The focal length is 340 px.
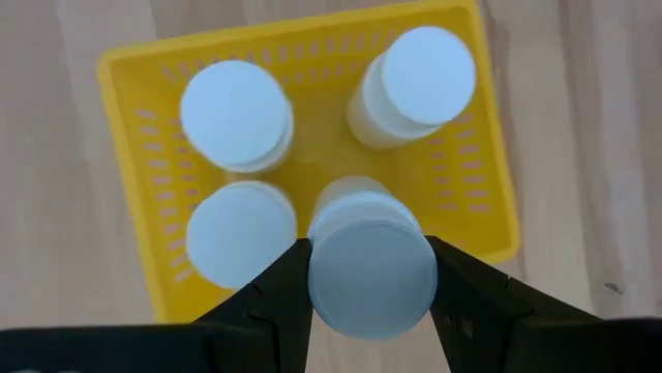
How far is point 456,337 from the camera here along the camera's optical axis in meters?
0.08

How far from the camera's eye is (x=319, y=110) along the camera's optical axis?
18.9 centimetres

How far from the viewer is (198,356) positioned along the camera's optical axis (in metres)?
0.04

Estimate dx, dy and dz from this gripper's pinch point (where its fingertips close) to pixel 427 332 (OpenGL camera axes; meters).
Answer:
(0.047, -0.066, -0.092)

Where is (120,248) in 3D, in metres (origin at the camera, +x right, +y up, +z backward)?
(-0.116, -0.031, -0.180)

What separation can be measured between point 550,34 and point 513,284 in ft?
0.67

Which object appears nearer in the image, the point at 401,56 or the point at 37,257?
the point at 401,56

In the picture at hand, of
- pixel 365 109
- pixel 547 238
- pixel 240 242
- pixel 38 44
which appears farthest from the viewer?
pixel 547 238

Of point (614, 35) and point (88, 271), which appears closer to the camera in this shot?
point (88, 271)

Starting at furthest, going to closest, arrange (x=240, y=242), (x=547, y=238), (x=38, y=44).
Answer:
(x=547, y=238) → (x=38, y=44) → (x=240, y=242)

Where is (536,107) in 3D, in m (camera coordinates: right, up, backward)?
(0.127, 0.052, -0.207)

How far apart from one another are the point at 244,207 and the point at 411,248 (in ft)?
0.20

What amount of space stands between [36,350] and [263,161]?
0.10 m

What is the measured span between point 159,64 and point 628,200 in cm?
28.2

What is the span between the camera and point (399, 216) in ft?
0.29

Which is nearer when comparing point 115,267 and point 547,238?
point 115,267

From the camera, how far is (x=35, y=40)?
17.3 centimetres

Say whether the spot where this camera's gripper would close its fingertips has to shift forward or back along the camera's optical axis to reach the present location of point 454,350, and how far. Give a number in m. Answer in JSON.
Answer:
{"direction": "back", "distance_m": 0.028}

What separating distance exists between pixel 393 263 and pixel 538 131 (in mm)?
175

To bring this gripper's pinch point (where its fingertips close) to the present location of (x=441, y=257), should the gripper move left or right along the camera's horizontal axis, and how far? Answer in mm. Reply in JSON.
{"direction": "right", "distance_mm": 18}

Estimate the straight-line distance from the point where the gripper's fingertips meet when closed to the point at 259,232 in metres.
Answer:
0.04

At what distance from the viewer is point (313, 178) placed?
0.19 meters

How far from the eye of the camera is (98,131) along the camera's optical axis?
0.18 m

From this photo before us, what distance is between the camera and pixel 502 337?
6.1 centimetres

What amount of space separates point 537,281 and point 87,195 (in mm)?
269

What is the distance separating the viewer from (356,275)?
0.280 ft

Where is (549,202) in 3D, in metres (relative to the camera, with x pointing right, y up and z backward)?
(0.137, -0.008, -0.210)
